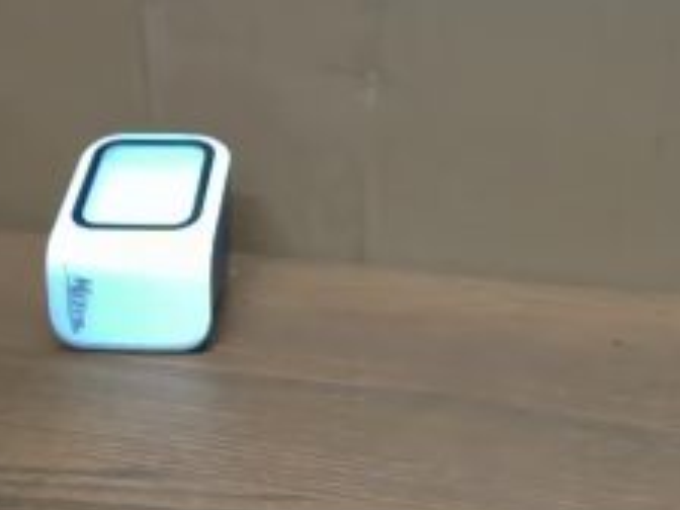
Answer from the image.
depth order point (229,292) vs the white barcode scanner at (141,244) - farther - point (229,292)
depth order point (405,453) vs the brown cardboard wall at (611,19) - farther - the brown cardboard wall at (611,19)
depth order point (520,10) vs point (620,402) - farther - point (520,10)
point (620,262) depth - 0.611 metres
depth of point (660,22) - 0.557 metres
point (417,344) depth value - 0.549 metres
